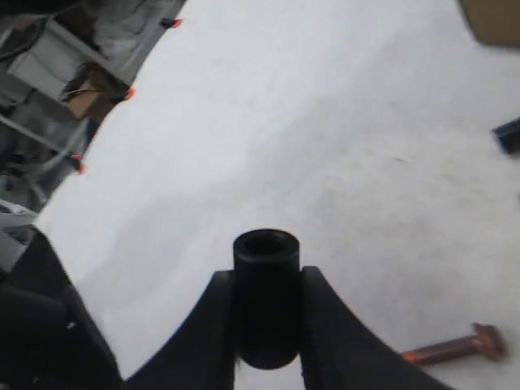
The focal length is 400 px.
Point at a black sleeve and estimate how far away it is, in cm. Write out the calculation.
Pixel: (267, 314)
Opposite edges: (266, 229), (269, 369)
Size in pixels = √((269 - 266)² + (369 - 229)²) = 140 px
True size ≈ 3.7 cm
Depth = focal length × true size / size in pixels = 400 × 3.7 / 140 = 10.6 cm
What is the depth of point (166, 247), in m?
0.46
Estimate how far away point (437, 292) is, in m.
0.27
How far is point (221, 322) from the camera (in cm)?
8.9
